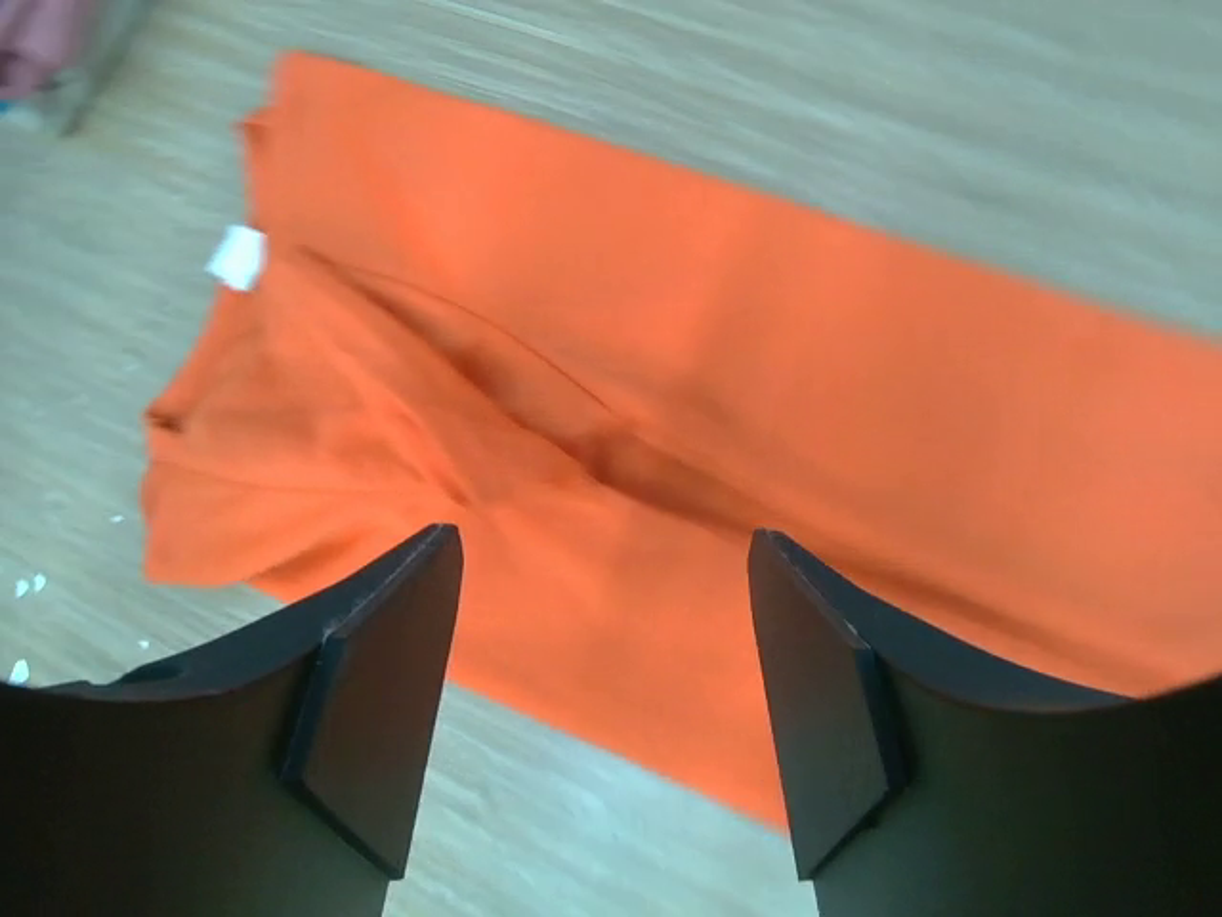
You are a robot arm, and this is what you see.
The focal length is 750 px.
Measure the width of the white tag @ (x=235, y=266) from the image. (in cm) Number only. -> 2.2
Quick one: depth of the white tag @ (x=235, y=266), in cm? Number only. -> 33.5
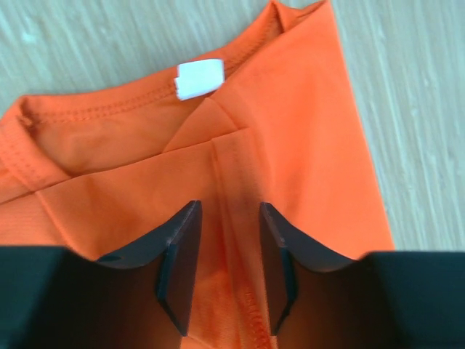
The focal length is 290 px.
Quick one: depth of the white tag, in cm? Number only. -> 15.1
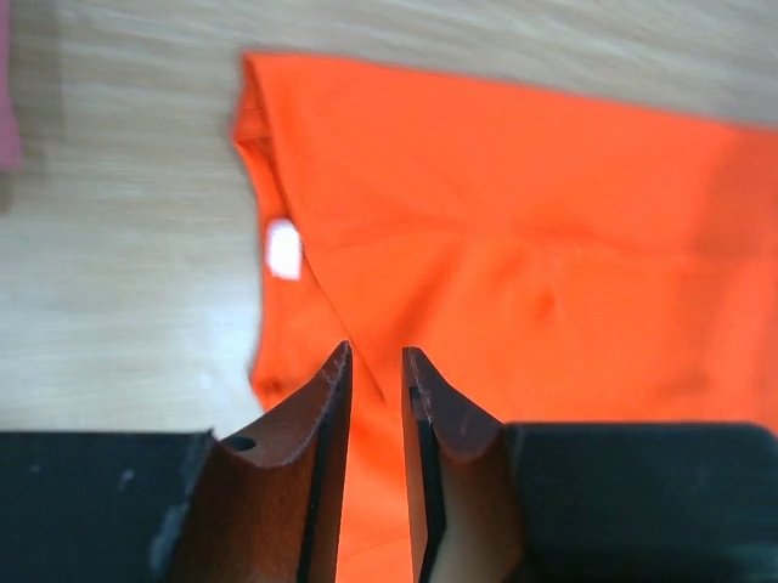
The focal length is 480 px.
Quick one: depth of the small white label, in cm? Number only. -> 25.2
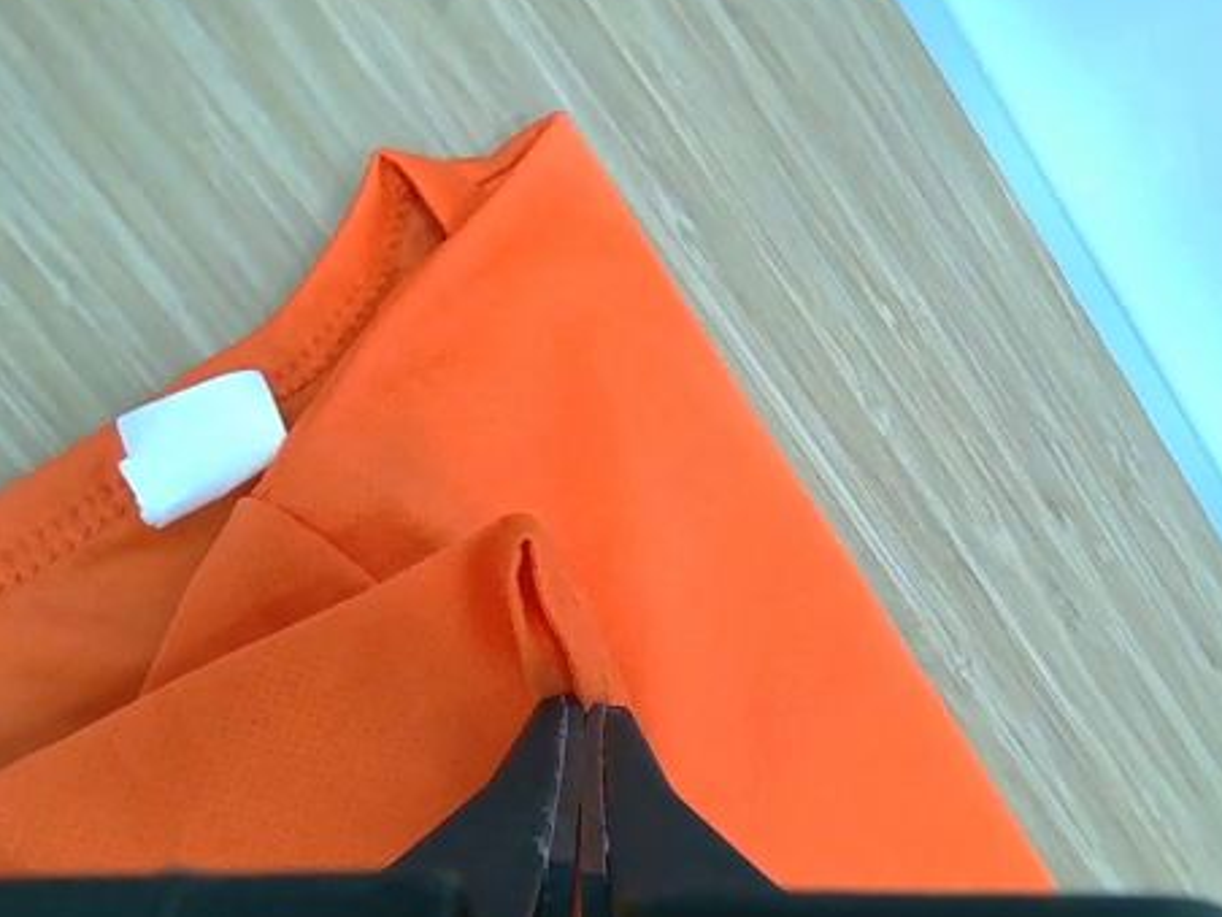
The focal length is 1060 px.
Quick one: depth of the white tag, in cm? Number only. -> 17.0
